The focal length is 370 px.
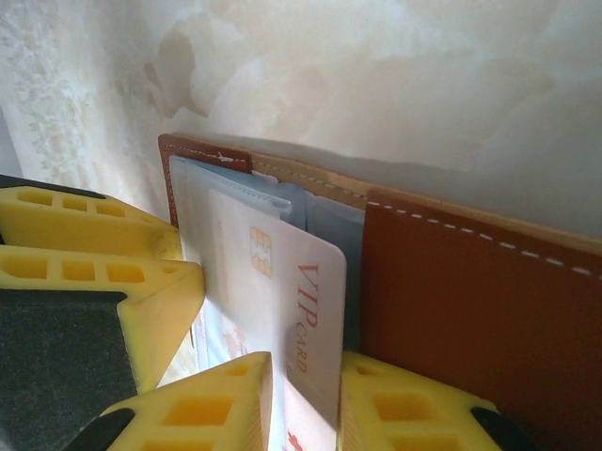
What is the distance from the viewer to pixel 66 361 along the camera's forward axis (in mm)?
90

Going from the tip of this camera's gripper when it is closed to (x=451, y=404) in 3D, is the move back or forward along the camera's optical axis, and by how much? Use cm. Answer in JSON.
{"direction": "back", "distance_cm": 2.9}

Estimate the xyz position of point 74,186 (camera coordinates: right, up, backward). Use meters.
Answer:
(-0.183, 0.035, -0.296)

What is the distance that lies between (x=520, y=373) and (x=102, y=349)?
0.304ft

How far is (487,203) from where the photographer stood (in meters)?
0.062

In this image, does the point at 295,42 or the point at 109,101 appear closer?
the point at 295,42

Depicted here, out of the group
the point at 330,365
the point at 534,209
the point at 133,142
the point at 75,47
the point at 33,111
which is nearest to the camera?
the point at 534,209

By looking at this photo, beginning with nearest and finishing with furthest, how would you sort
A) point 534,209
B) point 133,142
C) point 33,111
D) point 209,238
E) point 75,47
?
point 534,209 → point 209,238 → point 133,142 → point 75,47 → point 33,111

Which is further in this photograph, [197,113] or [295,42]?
[197,113]

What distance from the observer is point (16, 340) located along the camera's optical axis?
0.082 metres

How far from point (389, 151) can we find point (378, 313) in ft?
0.111

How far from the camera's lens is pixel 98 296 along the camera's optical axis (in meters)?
0.091

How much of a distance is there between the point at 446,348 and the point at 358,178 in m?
0.038

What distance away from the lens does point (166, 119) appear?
14.1 cm

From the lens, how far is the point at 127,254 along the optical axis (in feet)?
0.457

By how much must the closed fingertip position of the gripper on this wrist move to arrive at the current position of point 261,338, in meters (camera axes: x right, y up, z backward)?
(-0.011, 0.005, -0.009)

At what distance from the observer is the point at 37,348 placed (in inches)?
3.33

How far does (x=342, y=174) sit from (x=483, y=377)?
4.8cm

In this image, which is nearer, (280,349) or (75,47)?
(280,349)

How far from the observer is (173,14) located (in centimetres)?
11.5

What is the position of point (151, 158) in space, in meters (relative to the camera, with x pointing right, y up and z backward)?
(-0.065, 0.031, -0.161)

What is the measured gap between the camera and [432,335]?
7.0 centimetres

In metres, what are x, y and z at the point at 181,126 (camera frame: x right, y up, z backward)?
(-0.043, 0.037, -0.133)

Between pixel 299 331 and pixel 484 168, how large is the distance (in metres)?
0.052

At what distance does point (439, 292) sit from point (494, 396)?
0.066 feet

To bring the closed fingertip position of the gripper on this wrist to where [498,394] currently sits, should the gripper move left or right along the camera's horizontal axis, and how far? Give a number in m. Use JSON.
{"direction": "right", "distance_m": 0.034}

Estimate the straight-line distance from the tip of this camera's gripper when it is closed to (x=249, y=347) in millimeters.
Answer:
24
